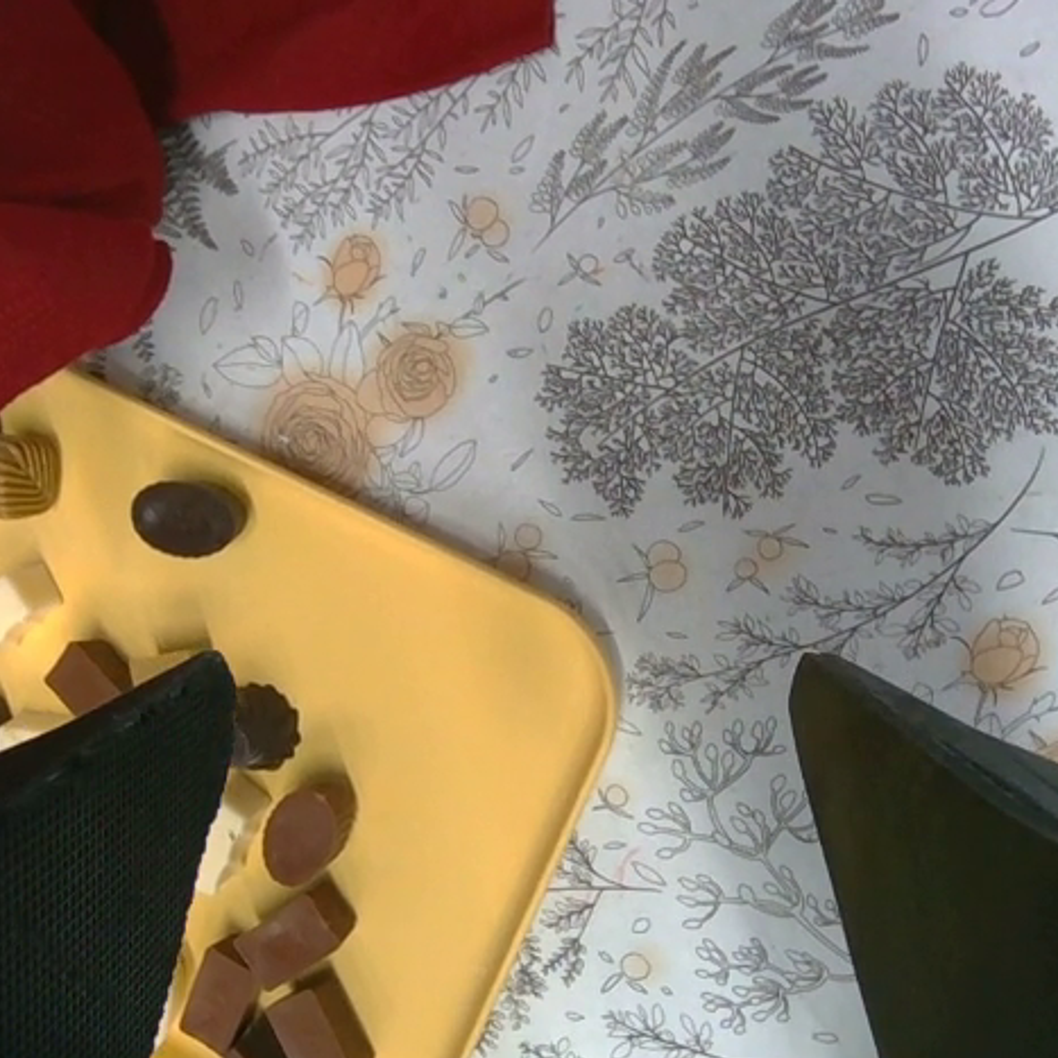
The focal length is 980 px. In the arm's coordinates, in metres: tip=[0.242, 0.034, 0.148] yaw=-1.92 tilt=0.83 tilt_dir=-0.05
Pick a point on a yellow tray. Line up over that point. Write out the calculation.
Yellow tray: pixel (442, 673)
Going straight down, the gripper lands at: (675, 573)
Error right in the picture ≈ -0.073 m
Error up in the picture ≈ -0.034 m
Picture right, in the arm's axes = (cos(yaw), sin(yaw)) = (cos(-1.92), sin(-1.92)) = (-0.342, -0.940)
Picture up, in the arm's axes = (-sin(yaw), cos(yaw)) = (0.940, -0.342)
Move = error right * picture right + error up * picture up = -0.073 * (-0.342, -0.940) + (-0.034) * (0.940, -0.342) = (-0.007, 0.080) m
Goal = tip + move = (0.242, 0.034) + (-0.007, 0.080) = (0.235, 0.114) m
Distance to move = sqrt((-0.007)^2 + 0.080^2) = 0.080 m
Already lined up (within 0.02 m)? 0.080 >= 0.02, so no
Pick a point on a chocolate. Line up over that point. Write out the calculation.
Chocolate: pixel (309, 825)
Going straight down, the gripper lands at: (675, 573)
Error right in the picture ≈ -0.113 m
Error up in the picture ≈ -0.082 m
Picture right, in the arm's axes = (cos(yaw), sin(yaw)) = (cos(-1.92), sin(-1.92)) = (-0.342, -0.940)
Picture up, in the arm's axes = (-sin(yaw), cos(yaw)) = (0.940, -0.342)
Move = error right * picture right + error up * picture up = -0.113 * (-0.342, -0.940) + (-0.082) * (0.940, -0.342) = (-0.038, 0.134) m
Goal = tip + move = (0.242, 0.034) + (-0.038, 0.134) = (0.204, 0.168) m
Distance to move = sqrt((-0.038)^2 + 0.134^2) = 0.139 m
Already lined up (within 0.02 m)? 0.139 >= 0.02, so no
